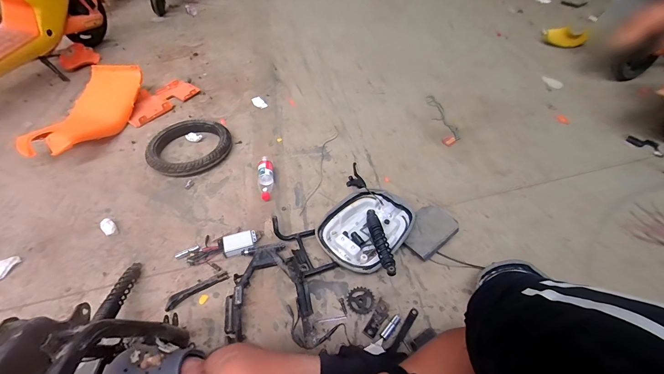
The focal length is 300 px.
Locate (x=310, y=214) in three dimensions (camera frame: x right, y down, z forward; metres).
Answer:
(-0.082, 0.106, 1.152)

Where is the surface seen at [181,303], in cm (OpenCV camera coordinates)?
(-46.0, 35.7, 90.4)

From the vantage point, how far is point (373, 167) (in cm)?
129.8

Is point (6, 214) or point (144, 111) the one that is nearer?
point (6, 214)

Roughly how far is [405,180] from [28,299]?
4.352 feet

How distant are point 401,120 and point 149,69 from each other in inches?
61.10

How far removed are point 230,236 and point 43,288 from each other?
58.4 cm

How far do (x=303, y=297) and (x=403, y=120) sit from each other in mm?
974

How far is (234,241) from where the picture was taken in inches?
40.37

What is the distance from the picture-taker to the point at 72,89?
1650 mm

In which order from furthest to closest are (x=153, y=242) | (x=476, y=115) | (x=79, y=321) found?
1. (x=476, y=115)
2. (x=153, y=242)
3. (x=79, y=321)

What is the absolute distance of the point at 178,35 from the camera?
2110mm

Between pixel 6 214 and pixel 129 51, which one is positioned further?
pixel 129 51

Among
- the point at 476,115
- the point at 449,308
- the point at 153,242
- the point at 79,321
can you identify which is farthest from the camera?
the point at 476,115

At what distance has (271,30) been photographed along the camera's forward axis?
86.99 inches

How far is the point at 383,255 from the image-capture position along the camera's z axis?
927mm

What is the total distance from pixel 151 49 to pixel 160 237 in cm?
154.1

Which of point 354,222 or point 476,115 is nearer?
point 354,222

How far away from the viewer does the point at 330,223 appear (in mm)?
1075

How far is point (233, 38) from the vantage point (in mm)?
2135

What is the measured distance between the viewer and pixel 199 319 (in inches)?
34.75

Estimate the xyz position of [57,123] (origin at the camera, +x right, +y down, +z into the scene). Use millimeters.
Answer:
(-1305, -302, 1407)

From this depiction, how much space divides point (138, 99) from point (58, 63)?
2.218 feet
